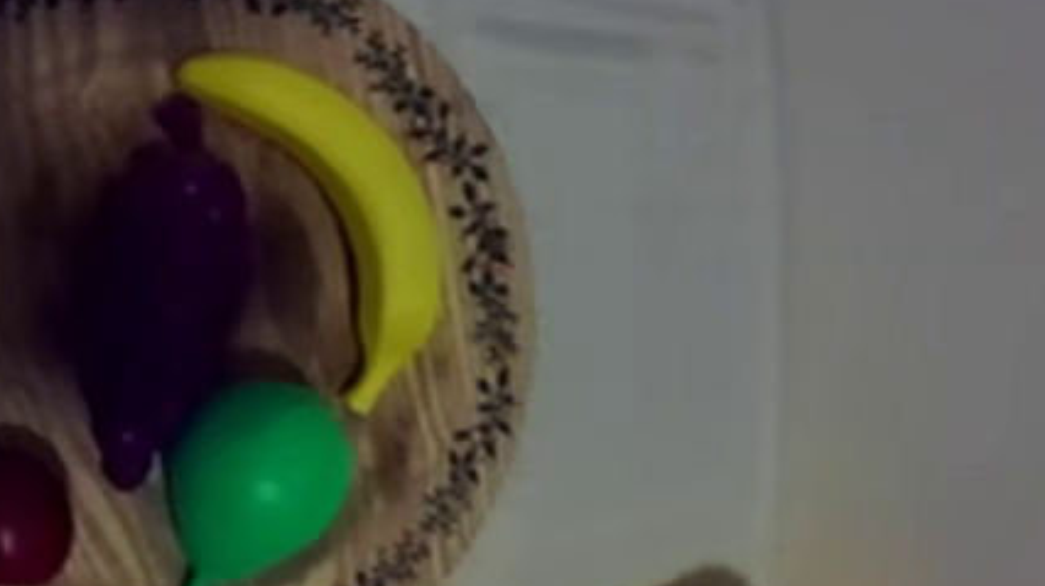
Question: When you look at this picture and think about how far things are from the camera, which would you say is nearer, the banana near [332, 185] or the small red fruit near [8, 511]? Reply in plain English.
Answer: That's the small red fruit.

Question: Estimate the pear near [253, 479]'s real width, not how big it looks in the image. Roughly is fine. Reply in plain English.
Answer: roughly 63 millimetres

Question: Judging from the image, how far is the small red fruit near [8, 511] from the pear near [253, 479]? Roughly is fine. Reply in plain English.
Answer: Looks like 79 millimetres.

